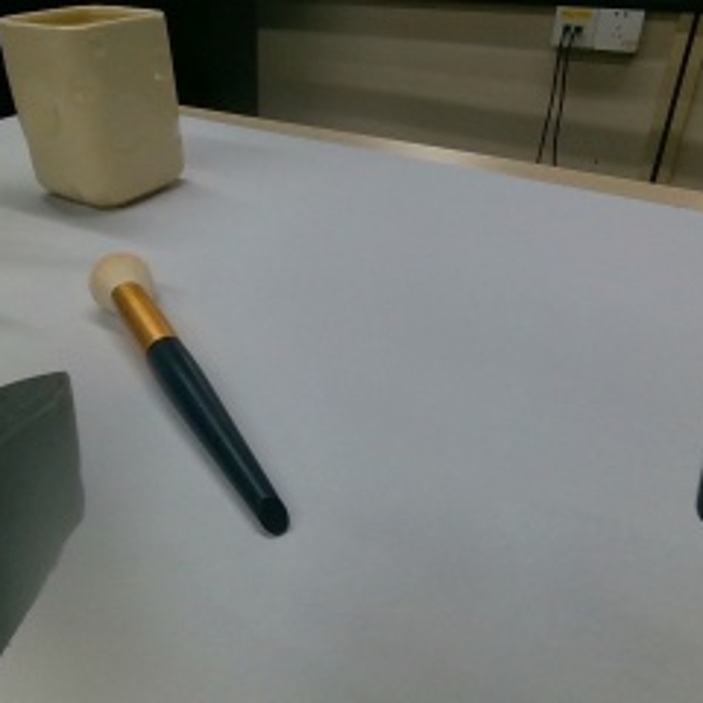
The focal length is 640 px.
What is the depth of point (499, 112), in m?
1.48
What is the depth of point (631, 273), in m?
0.32
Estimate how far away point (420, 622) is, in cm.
16.6
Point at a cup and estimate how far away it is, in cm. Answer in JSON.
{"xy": [86, 54], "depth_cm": 35.6}
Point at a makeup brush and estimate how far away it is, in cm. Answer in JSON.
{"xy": [121, 285], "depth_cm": 28.2}
